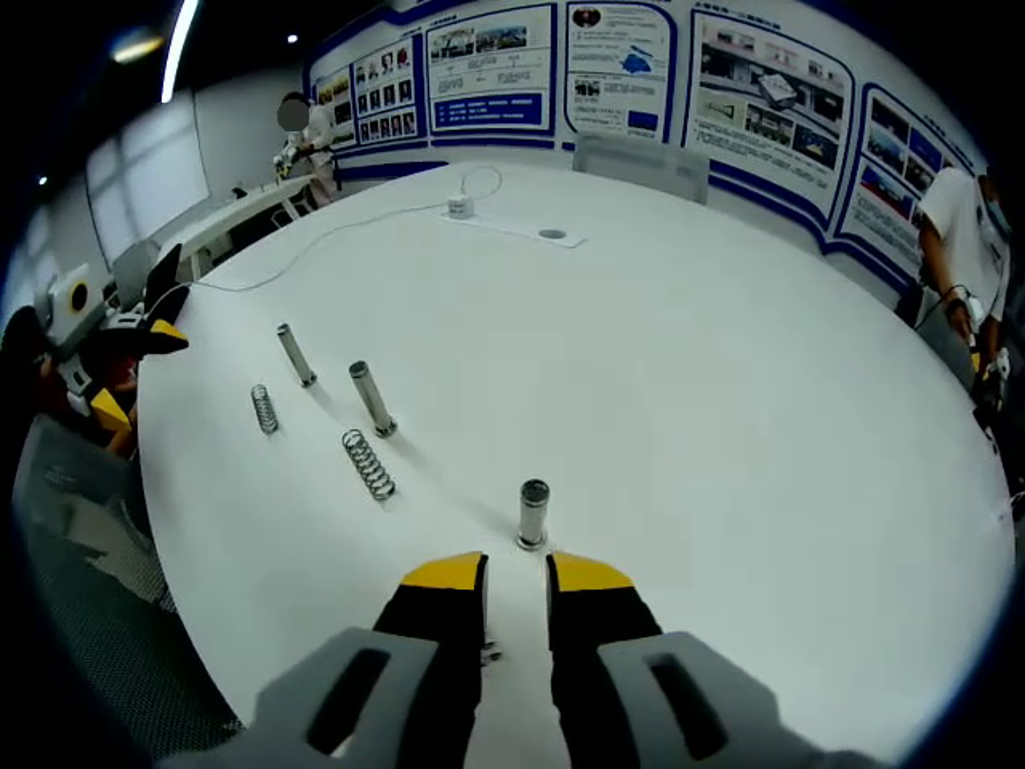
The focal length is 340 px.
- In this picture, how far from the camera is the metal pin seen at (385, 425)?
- approx. 21.0 cm
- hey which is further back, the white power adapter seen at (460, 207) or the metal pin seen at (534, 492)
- the white power adapter
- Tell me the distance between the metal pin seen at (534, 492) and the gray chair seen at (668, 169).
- approx. 109.7 cm
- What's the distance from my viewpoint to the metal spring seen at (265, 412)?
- approx. 21.1 cm
